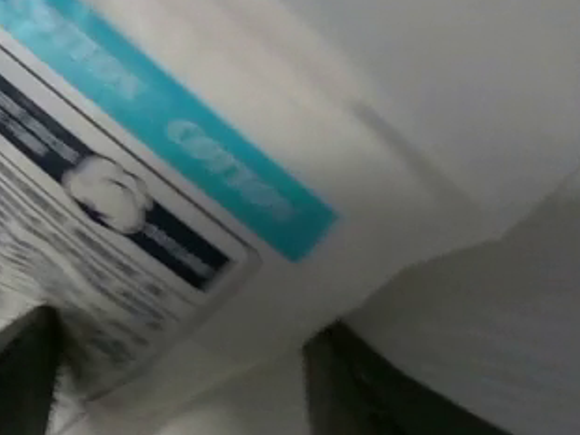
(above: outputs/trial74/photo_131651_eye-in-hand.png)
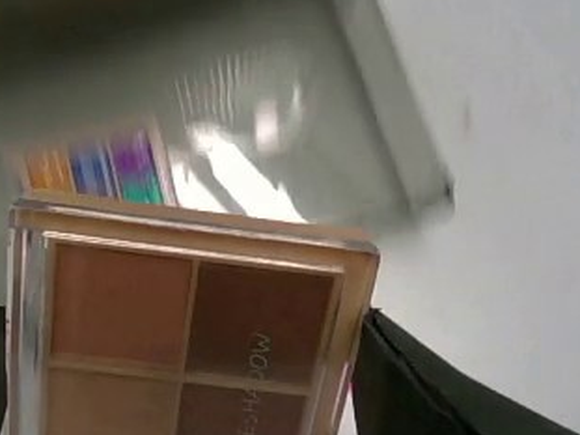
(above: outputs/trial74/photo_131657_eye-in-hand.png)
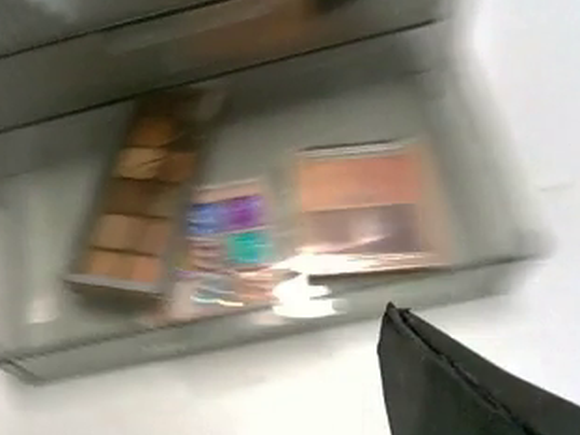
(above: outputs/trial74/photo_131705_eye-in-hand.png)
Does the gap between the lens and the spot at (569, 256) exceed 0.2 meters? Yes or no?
yes
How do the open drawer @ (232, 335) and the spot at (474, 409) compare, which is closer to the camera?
spot at (474, 409)
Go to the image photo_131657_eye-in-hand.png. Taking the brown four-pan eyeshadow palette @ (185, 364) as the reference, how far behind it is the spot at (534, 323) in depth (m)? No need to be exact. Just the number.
0.18
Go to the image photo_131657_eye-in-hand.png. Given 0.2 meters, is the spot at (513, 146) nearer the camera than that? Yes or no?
no
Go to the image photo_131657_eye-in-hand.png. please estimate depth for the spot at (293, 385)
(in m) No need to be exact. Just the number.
0.14
